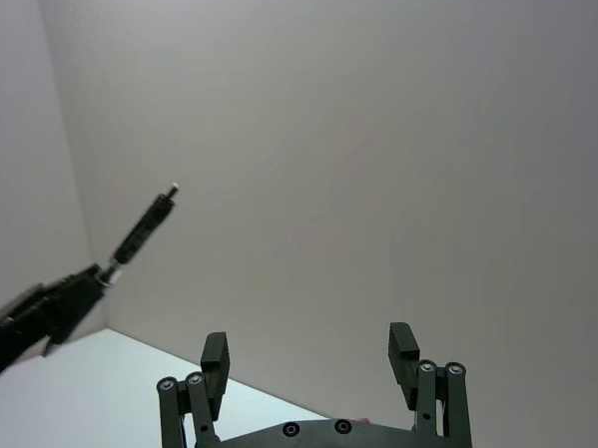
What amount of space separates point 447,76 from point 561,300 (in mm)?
207

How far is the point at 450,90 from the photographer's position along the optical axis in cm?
33.4

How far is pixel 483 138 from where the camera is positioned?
32.5 centimetres

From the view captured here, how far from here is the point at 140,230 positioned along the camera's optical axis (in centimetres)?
24.4

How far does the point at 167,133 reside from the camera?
0.605 metres

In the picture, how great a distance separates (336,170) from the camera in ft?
1.391

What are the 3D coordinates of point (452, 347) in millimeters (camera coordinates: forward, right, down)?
(381, 150, 121)

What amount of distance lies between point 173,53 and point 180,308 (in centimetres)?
41.2

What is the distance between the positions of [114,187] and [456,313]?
64.9cm

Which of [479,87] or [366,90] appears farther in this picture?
[366,90]

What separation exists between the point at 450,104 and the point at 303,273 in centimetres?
25.4

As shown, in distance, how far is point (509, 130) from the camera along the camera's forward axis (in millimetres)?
312

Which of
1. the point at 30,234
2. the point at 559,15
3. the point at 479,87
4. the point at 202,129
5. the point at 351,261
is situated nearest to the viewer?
the point at 559,15

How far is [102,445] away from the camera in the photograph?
1.669 feet

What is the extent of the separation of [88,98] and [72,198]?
0.231 meters

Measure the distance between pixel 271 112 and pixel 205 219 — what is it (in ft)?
0.675

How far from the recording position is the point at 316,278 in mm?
474

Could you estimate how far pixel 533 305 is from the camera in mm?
327

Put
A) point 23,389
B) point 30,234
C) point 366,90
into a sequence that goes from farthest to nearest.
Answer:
point 30,234, point 23,389, point 366,90

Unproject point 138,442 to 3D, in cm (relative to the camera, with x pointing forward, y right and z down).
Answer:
(50.7, -21.0, 28.6)

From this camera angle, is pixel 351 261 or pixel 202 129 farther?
pixel 202 129

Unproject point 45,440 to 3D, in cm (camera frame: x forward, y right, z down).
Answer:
(53.6, -35.0, 29.9)

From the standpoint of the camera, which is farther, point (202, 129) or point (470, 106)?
point (202, 129)
